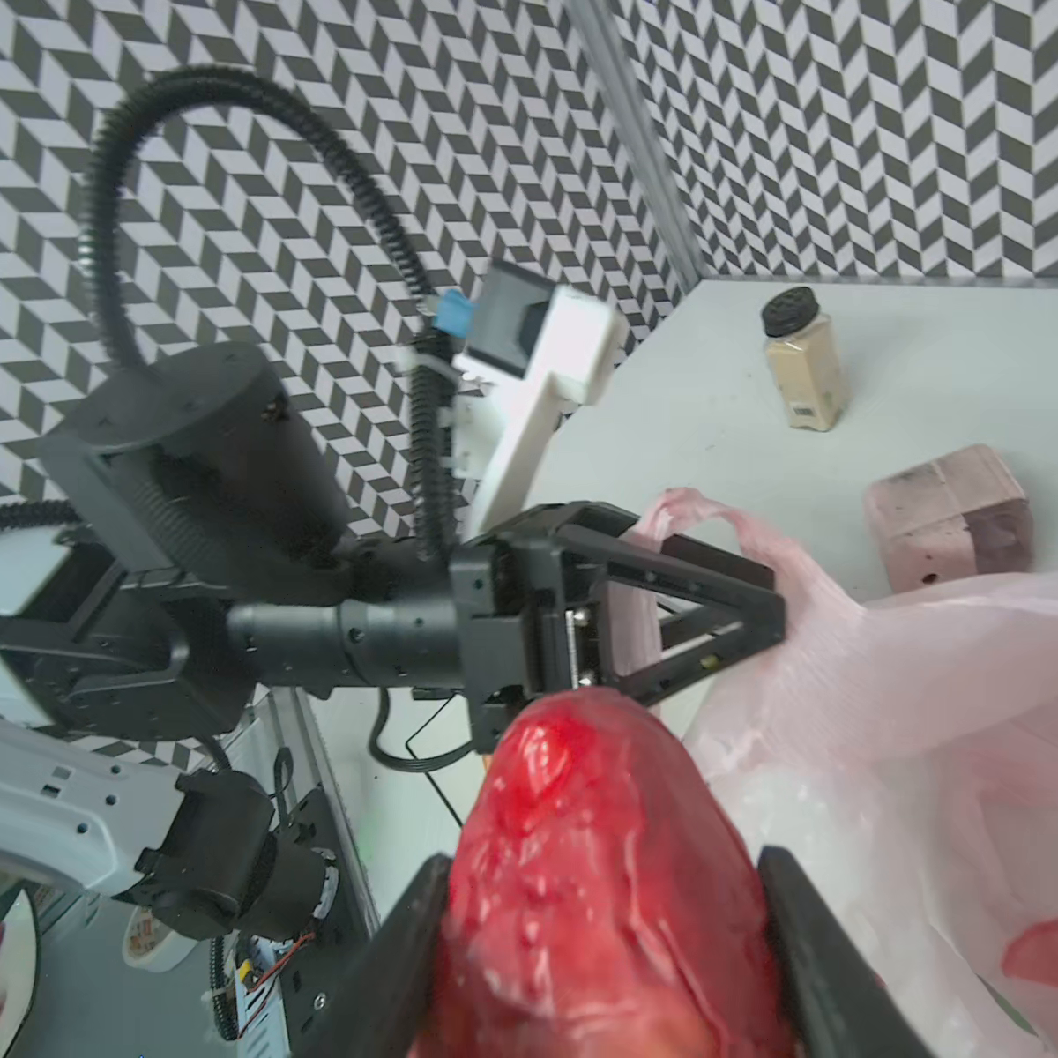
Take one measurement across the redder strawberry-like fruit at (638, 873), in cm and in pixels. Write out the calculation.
Real size ≈ 4.1 cm
Opposite edges: (450, 873), (756, 873)
Apparent size = 756 - 450 = 306 px
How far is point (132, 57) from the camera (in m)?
0.487
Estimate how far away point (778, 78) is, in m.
0.538
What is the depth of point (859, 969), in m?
0.065
